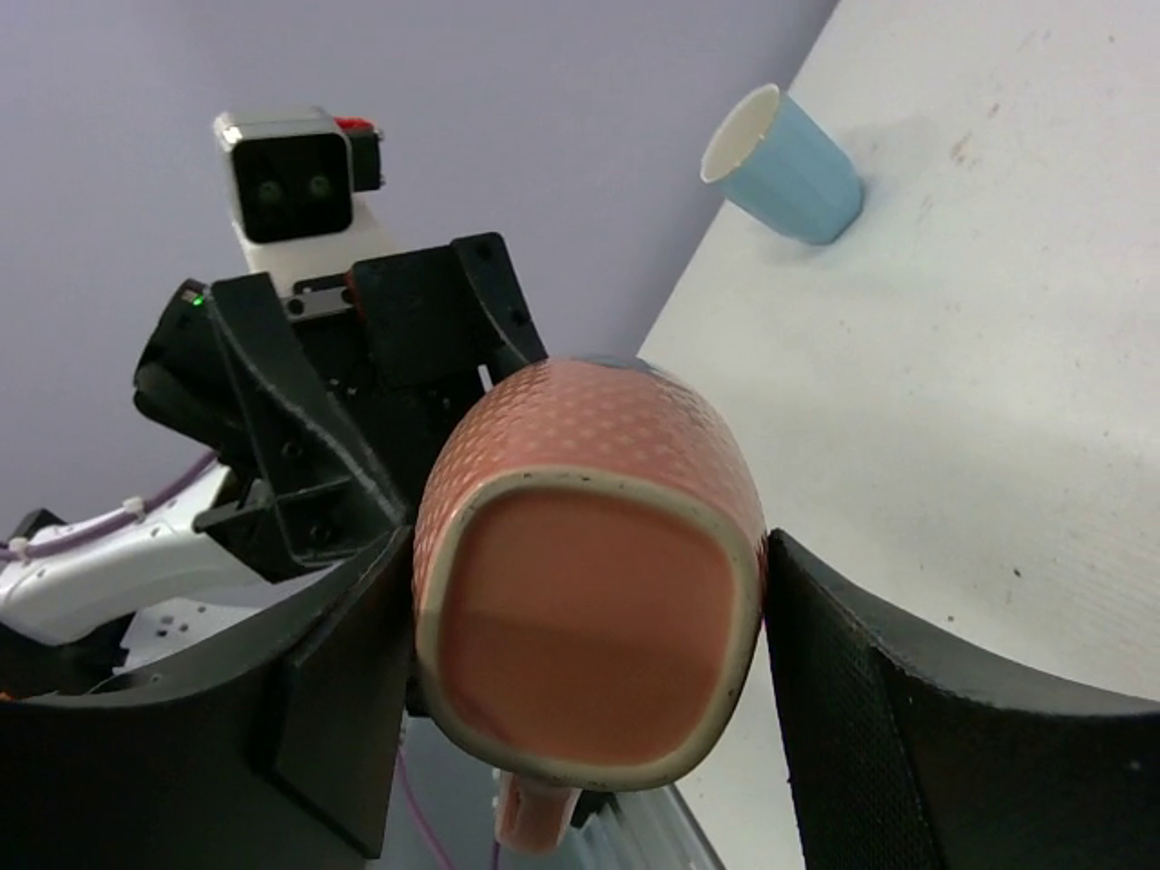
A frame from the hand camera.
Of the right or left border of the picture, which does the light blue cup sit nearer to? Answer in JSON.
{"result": "right"}
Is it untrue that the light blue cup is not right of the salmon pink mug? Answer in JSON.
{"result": "yes"}
